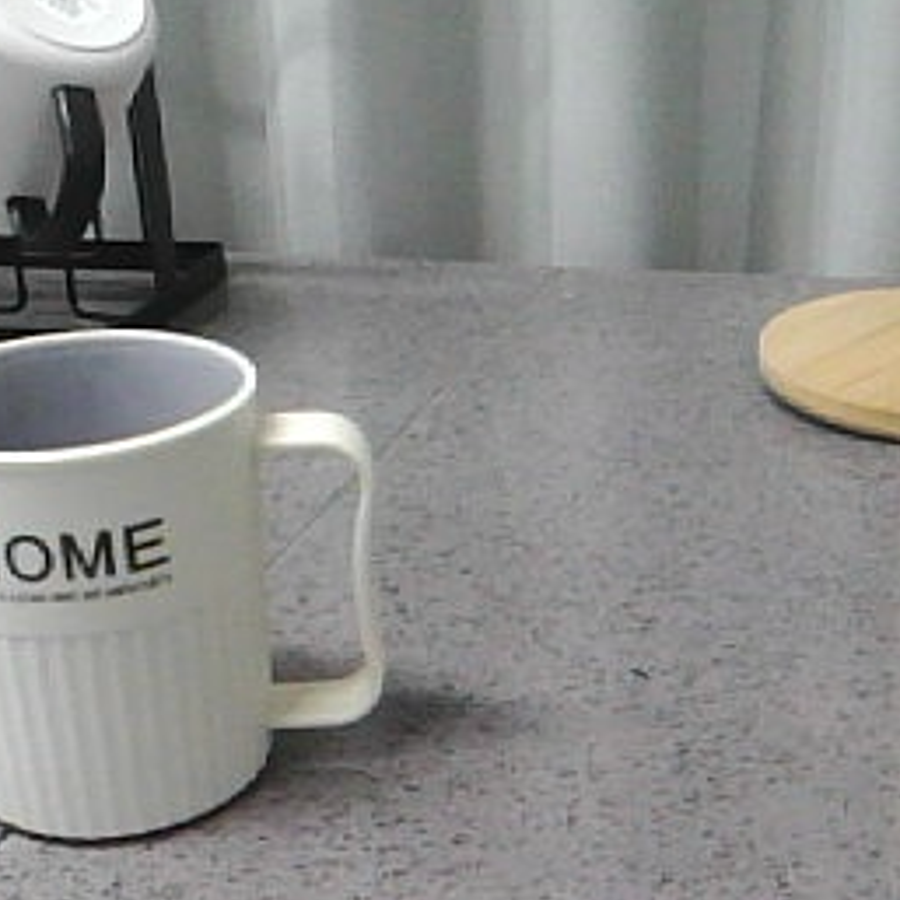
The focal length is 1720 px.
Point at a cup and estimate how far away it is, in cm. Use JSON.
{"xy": [75, 471], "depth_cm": 34.6}
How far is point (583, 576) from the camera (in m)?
0.503
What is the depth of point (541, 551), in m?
0.519
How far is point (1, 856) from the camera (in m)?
0.394
